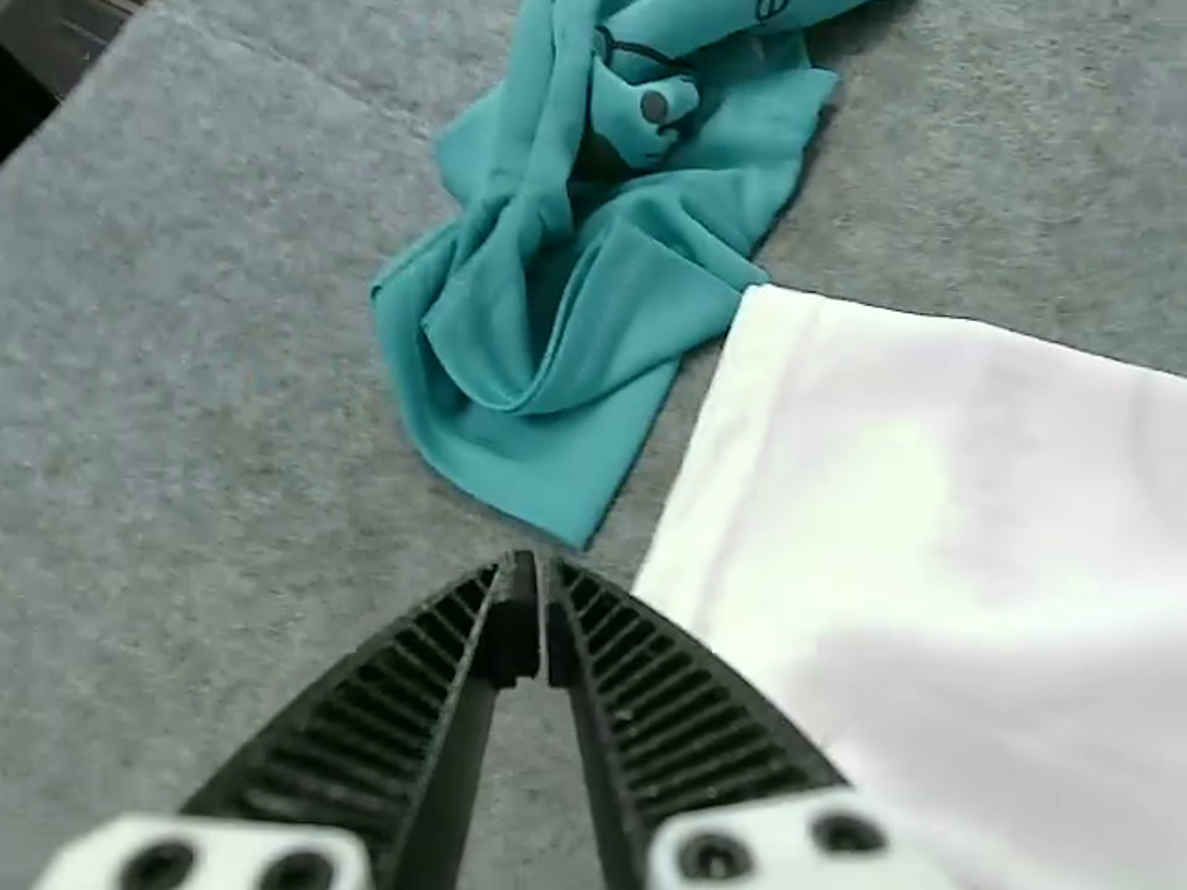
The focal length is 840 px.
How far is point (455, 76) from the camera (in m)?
0.326
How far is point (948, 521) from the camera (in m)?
0.218
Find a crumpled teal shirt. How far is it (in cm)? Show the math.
Location: (594, 277)
Opposite edges: (444, 133), (745, 287)
Span in pixels = √((745 − 444)² + (287 − 133)²) = 338 px
Physical span ≈ 10.8 cm
Distance = focal length × physical span / span in pixels = 840 × 10.8 / 338 = 26.8 cm
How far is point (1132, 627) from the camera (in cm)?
19.9
